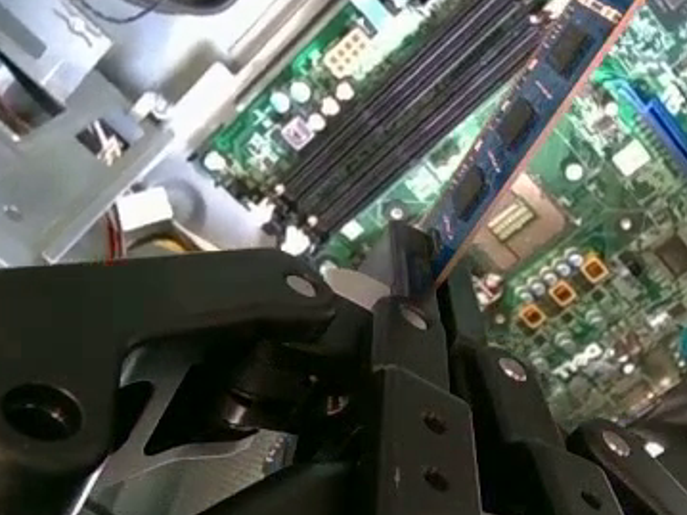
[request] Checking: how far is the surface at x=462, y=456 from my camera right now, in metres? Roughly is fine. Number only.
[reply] 0.09
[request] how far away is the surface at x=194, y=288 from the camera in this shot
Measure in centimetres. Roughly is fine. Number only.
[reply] 10
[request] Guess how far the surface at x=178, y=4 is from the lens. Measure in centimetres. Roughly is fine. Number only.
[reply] 32
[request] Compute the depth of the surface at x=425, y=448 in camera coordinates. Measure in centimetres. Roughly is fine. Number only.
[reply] 8
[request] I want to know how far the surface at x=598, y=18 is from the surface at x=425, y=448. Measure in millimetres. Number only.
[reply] 90
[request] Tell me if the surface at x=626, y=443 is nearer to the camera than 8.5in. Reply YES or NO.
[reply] YES
